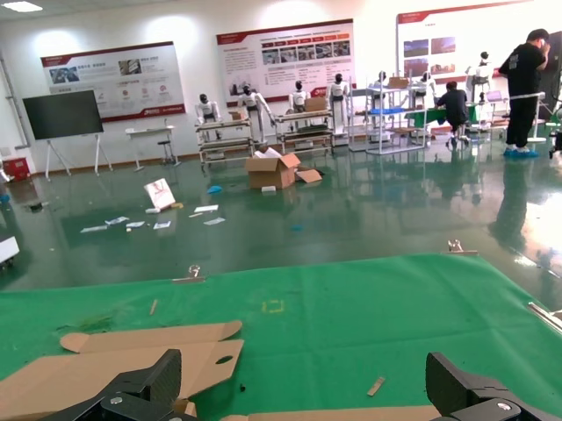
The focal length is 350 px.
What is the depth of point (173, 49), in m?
6.77
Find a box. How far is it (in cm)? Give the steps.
Location: (266, 171)
Edge pixels: (248, 175), (293, 170)
Size in pixels = sqrt((293 - 248)**2 + (175 - 170)**2) = 45 px
Actual size ~ 58.2 cm
Distance from the camera = focal length * actual size / size in pixels = 350 * 58.2 / 45 = 452.7 cm
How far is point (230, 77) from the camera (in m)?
6.98
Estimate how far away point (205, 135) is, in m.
6.92
